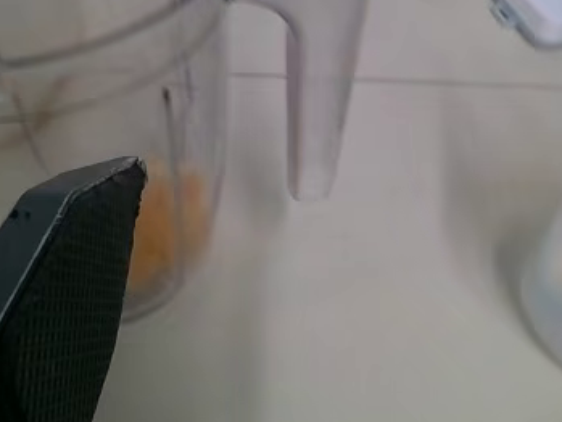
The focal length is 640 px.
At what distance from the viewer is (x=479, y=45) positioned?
1.417 ft

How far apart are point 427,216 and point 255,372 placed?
0.405 feet

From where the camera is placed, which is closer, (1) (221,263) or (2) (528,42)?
(1) (221,263)

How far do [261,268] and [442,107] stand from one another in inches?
6.38

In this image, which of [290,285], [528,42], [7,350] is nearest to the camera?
[7,350]

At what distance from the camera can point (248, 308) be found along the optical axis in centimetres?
30.1

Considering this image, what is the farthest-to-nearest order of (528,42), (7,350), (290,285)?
(528,42) → (290,285) → (7,350)

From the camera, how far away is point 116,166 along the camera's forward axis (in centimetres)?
9.6

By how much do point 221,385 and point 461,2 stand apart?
0.331 metres

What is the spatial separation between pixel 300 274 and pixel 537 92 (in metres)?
0.210

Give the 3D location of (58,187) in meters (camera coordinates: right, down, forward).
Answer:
(-0.028, -0.003, 0.079)

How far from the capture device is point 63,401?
7.2cm

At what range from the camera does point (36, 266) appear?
65 mm

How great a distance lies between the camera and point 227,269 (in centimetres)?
31.2

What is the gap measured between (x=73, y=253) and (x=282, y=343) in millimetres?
227

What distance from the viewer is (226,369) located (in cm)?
28.4

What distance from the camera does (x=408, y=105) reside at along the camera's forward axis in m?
0.390

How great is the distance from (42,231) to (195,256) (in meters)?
0.237

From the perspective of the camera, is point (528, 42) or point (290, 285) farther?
point (528, 42)

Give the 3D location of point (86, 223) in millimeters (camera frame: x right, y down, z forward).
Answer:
(-23, 1, 77)

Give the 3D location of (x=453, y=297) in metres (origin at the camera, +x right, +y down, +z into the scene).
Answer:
(0.082, 0.040, 0.310)

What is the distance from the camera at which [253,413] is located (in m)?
0.273
